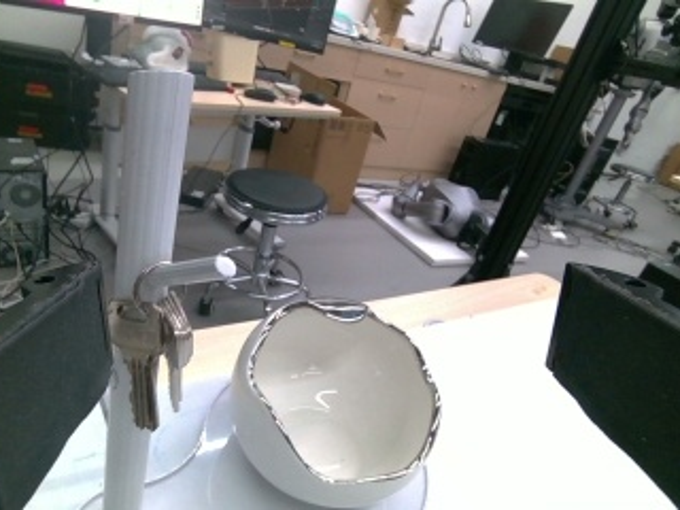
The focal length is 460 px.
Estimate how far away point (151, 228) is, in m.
0.161
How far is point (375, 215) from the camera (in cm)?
254.6
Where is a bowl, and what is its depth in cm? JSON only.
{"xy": [336, 411], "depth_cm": 34.4}
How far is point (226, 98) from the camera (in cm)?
142.7
